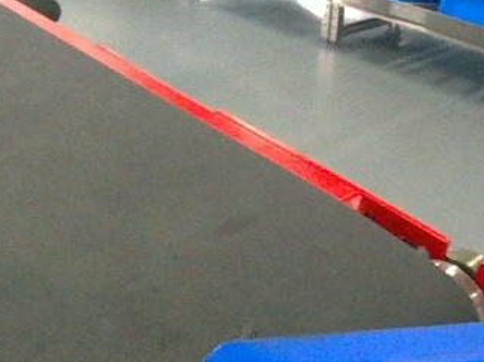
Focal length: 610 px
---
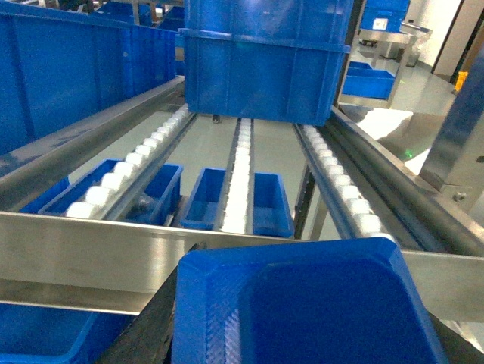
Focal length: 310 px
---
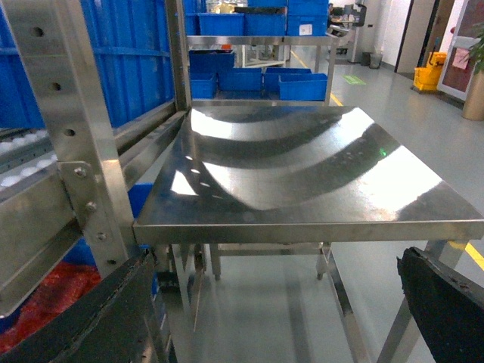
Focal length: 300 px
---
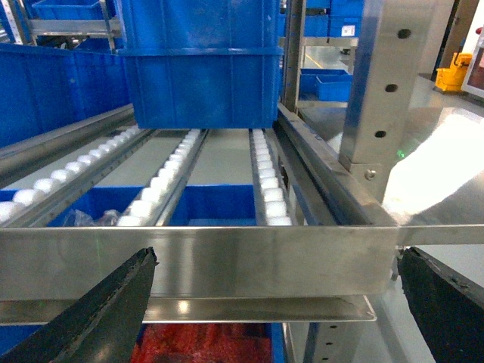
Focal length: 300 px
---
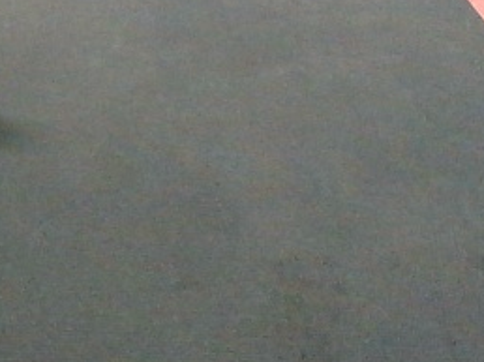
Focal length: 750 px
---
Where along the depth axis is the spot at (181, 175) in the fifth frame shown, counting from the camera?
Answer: about 49.1 cm
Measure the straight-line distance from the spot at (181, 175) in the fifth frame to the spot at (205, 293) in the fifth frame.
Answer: about 10.8 cm
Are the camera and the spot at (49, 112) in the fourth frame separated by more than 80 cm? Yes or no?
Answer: no
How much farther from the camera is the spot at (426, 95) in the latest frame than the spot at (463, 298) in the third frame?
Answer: 53.5 cm
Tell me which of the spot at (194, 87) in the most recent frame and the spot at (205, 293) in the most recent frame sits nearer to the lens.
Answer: the spot at (205, 293) in the most recent frame
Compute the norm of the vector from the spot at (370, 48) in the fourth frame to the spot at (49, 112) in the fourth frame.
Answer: about 60.2 cm
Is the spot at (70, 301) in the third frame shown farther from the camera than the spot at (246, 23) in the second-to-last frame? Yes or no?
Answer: yes
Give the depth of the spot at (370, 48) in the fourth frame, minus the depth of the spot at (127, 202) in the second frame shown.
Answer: -8.0 cm
